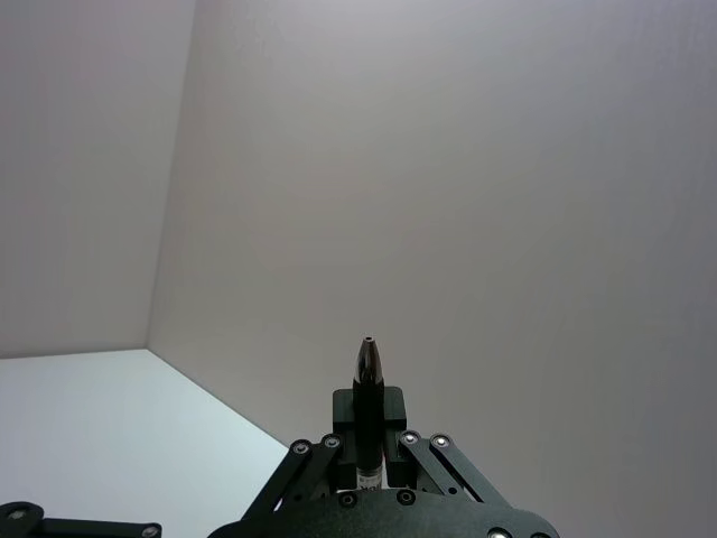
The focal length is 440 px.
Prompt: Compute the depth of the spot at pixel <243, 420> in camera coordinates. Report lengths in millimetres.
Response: about 653 mm

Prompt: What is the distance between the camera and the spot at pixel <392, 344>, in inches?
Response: about 19.8 in

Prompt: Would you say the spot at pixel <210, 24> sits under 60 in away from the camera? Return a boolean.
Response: true

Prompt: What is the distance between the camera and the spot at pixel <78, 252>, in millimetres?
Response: about 752 mm

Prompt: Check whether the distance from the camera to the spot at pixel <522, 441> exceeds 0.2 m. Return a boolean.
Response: true

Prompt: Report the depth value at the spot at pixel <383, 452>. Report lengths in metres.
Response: about 0.148 m

